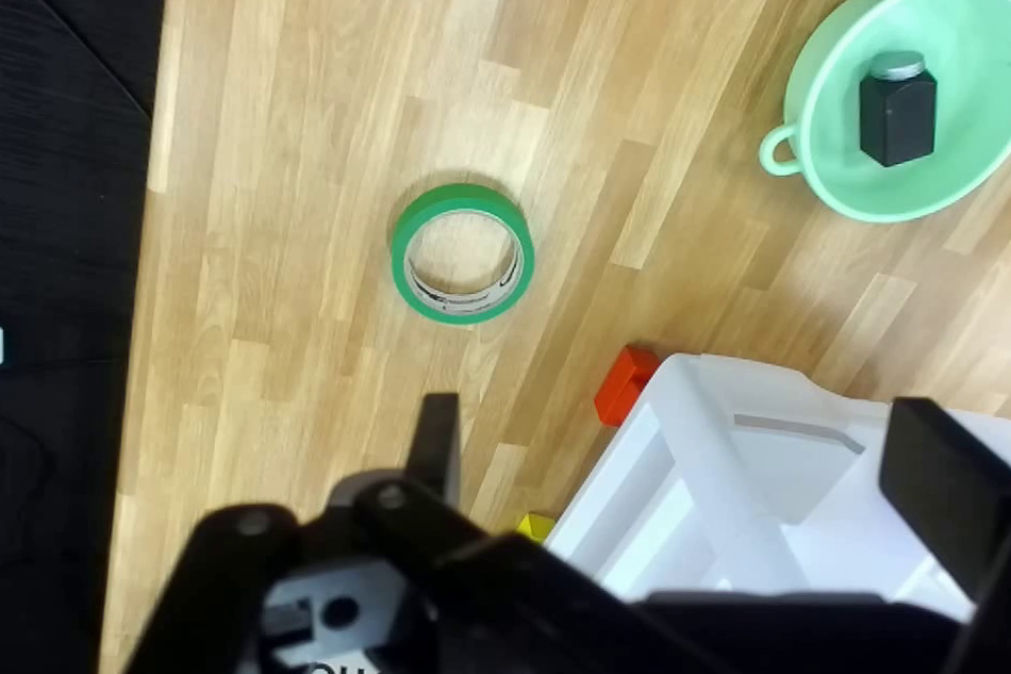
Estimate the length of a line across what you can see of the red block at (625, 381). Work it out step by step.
Physical span ≈ 7.0 cm
Edge pixels: (601, 420), (645, 350)
Span in the image = √((645 − 601)² + (420 − 350)²) = 83 px
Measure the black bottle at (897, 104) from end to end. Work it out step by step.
Physical span ≈ 7.3 cm
Edge pixels: (896, 51), (899, 164)
Span in the image = √((899 − 896)² + (164 − 51)²) = 113 px
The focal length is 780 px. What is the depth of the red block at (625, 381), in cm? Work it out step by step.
Distance from the camera = focal length × physical span ÷ span in the image = 780 × 7.0 ÷ 83 = 65.8 cm
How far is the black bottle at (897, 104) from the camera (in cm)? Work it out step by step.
Distance from the camera = focal length × physical span ÷ span in the image = 780 × 7.3 ÷ 113 = 50.4 cm
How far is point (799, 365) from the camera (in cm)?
67.2
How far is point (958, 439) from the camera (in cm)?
13.6
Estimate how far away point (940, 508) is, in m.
0.14
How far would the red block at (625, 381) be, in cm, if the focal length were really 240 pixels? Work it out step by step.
Distance from the camera = focal length × physical span ÷ span in the image = 240 × 7.0 ÷ 83 = 20.2 cm
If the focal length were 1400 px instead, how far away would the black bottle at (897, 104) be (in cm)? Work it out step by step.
Distance from the camera = focal length × physical span ÷ span in the image = 1400 × 7.3 ÷ 113 = 90.4 cm
